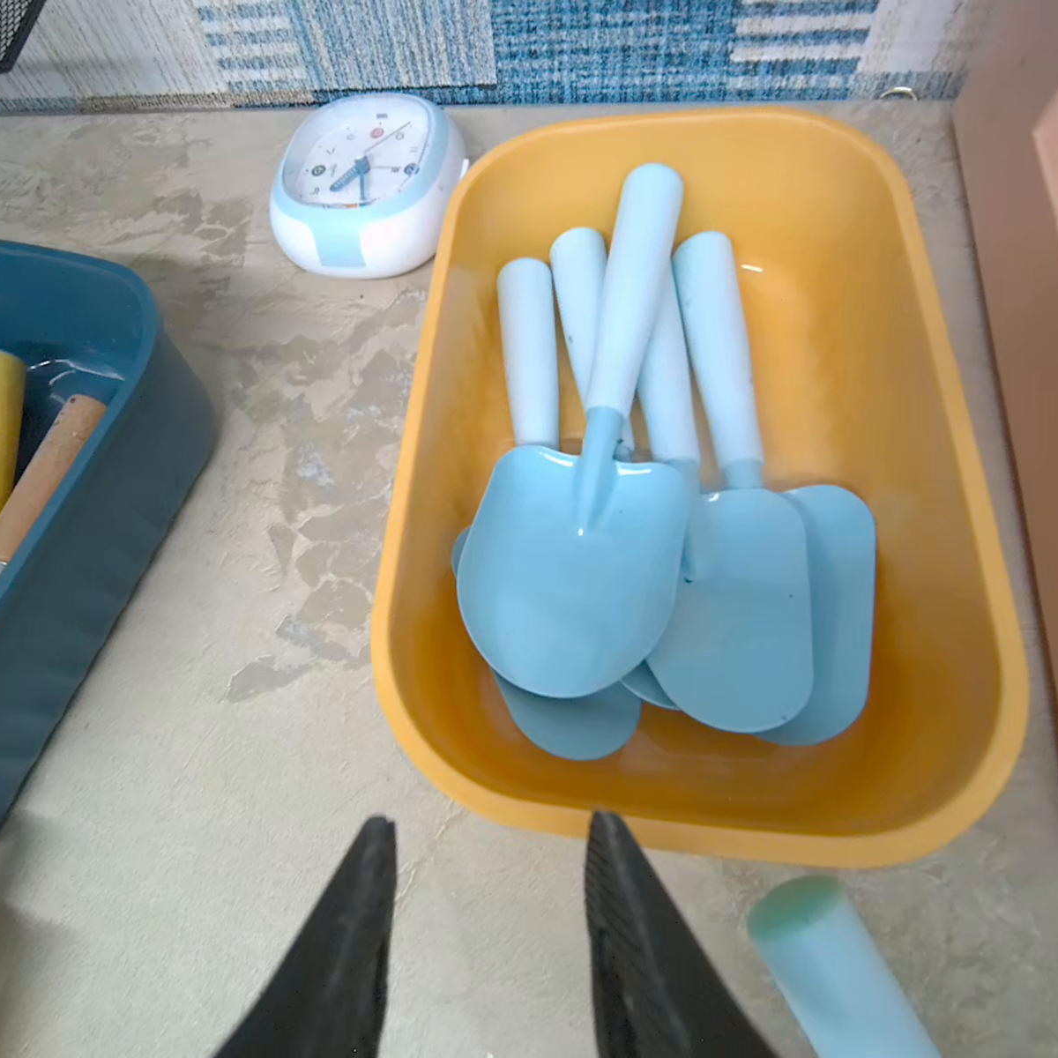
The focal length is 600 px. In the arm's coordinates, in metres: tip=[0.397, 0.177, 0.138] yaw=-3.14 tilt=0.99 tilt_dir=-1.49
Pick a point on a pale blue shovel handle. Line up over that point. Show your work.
Pale blue shovel handle: pixel (578, 251)
Spot straight below the gripper: (532, 879)
Gap right in the picture ≈ 0.028 m
Gap up in the picture ≈ 0.225 m
Picture right, in the arm's axes = (cos(yaw), sin(yaw)) = (cos(-3.14), sin(-3.14)) = (-1.000, -0.002)
Picture up, in the arm's axes = (-sin(yaw), cos(yaw)) = (0.002, -1.000)
Move = gap right * picture right + gap up * picture up = 0.028 * (-1.000, -0.002) + 0.225 * (0.002, -1.000) = (-0.028, -0.225) m
Goal = tip + move = (0.397, 0.177) + (-0.028, -0.225) = (0.369, -0.048) m
Distance to move = sqrt((-0.028)^2 + (-0.225)^2) = 0.227 m
Lined up before the move (within 0.02 m)? 0.227 >= 0.02, so no
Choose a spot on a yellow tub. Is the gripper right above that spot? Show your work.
Yellow tub: pixel (795, 185)
Spot straight below the gripper: (532, 879)
Gap right in the picture ≈ 0.115 m
Gap up in the picture ≈ 0.229 m
Picture right, in the arm's axes = (cos(yaw), sin(yaw)) = (cos(-3.14), sin(-3.14)) = (-1.000, -0.002)
Picture up, in the arm's axes = (-sin(yaw), cos(yaw)) = (0.002, -1.000)
Move = gap right * picture right + gap up * picture up = 0.115 * (-1.000, -0.002) + 0.229 * (0.002, -1.000) = (-0.115, -0.229) m
Goal = tip + move = (0.397, 0.177) + (-0.115, -0.229) = (0.282, -0.052) m
Distance to move = sqrt((-0.115)^2 + (-0.229)^2) = 0.256 m
Lined up (within 0.02 m)? 0.256 >= 0.02, so no
